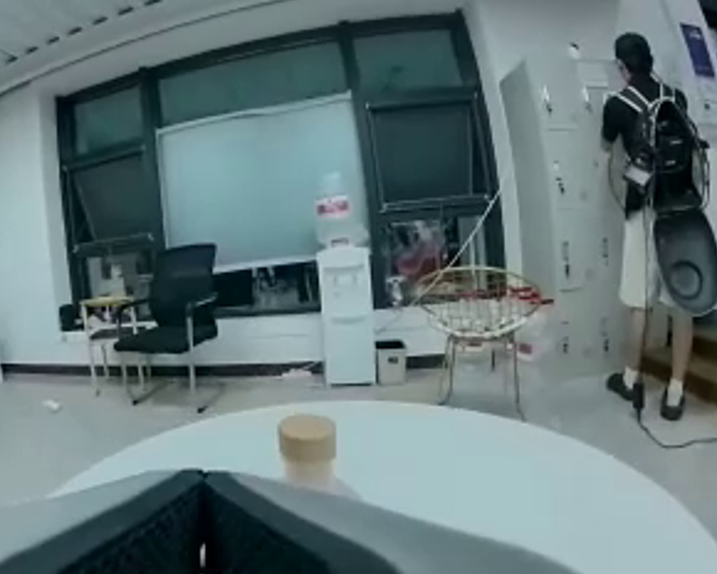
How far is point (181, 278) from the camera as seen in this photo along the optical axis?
7.129 feet

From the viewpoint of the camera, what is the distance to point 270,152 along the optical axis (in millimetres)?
2796

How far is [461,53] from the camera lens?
9.355 ft

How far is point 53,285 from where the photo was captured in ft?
7.722

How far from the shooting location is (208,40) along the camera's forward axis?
2495 mm

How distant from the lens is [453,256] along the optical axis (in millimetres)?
2995

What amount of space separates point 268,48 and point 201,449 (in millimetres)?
3180

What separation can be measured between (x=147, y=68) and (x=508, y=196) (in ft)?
9.923

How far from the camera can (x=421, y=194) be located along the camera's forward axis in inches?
114.63

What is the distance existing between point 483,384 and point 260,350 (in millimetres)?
1441

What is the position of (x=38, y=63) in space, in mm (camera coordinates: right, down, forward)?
(-2487, -1977, 2062)

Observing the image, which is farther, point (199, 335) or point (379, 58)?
point (379, 58)

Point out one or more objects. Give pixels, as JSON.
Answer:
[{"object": "water cooler", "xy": [342, 315]}]

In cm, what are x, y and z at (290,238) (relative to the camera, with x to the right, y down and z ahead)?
(-50.8, -37.5, 287.4)

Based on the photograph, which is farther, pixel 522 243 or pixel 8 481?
pixel 522 243

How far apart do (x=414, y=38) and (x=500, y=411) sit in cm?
272.0

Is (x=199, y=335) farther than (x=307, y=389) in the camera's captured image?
No

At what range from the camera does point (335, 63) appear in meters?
2.802
